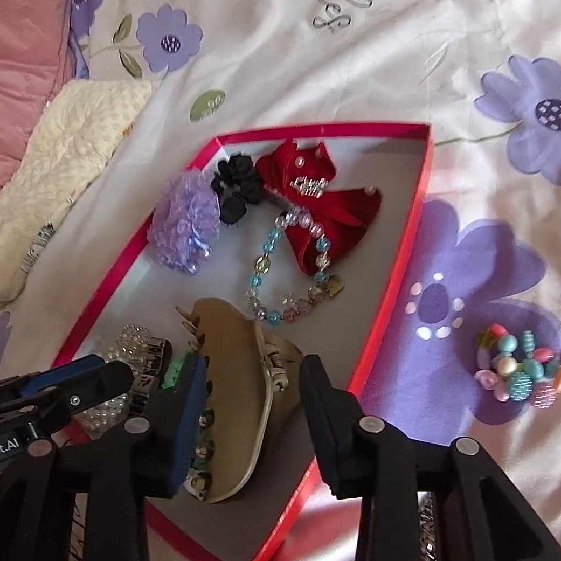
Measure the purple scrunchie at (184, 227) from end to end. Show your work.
Real size: about 7.2 cm
Edges: (171, 268), (203, 172)
Size in the image = sqrt((203 - 171)^2 + (268 - 172)^2) = 101 px
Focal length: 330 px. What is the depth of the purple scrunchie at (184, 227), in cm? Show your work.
Distance = focal length * real size / size in the image = 330 * 7.2 / 101 = 23.5 cm
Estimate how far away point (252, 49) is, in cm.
37.3
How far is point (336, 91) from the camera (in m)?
0.280
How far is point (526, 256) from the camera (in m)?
0.145
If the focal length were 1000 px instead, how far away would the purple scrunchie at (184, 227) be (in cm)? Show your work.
Distance = focal length * real size / size in the image = 1000 * 7.2 / 101 = 71.3 cm
